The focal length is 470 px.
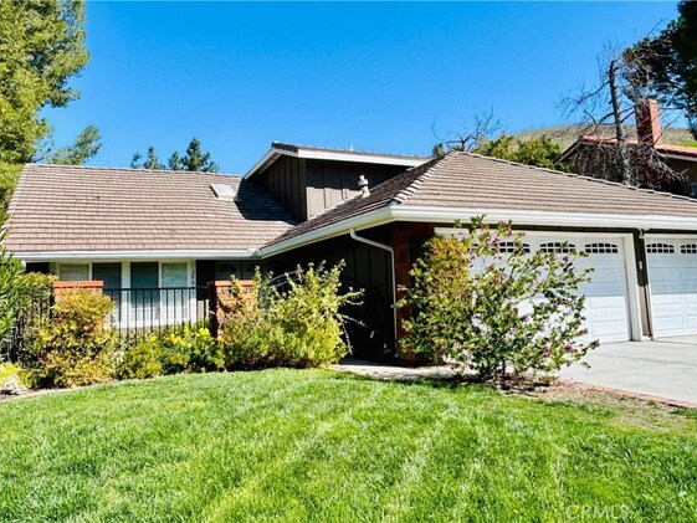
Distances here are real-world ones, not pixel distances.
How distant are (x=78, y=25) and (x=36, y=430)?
2725 cm

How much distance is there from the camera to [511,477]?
3143 mm

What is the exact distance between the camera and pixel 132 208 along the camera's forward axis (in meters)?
14.0

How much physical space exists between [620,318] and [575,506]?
9473 mm

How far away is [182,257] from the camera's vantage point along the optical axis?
1226 centimetres

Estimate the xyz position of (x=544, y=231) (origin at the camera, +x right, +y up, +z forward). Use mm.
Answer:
(4278, 649, 10128)

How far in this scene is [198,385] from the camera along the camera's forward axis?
638 cm

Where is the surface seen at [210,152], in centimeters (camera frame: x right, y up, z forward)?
(-1107, 878, 3770)

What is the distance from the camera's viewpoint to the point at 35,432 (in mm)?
4450

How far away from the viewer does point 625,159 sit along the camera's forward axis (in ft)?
64.7

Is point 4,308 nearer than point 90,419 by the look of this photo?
No

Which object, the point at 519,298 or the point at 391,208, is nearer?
the point at 519,298

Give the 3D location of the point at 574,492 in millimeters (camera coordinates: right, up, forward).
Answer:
(1427, -1458, 2932)

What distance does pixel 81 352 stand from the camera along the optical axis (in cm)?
743

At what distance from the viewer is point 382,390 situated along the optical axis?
5691 millimetres

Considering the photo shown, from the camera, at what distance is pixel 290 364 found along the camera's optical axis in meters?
8.22

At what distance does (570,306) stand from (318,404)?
3538 millimetres

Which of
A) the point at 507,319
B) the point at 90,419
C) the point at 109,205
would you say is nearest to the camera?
the point at 90,419

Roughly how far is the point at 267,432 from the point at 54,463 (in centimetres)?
165

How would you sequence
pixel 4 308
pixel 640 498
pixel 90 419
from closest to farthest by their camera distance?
pixel 640 498 < pixel 90 419 < pixel 4 308

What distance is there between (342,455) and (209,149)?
37333 mm

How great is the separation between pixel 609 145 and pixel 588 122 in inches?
61.5
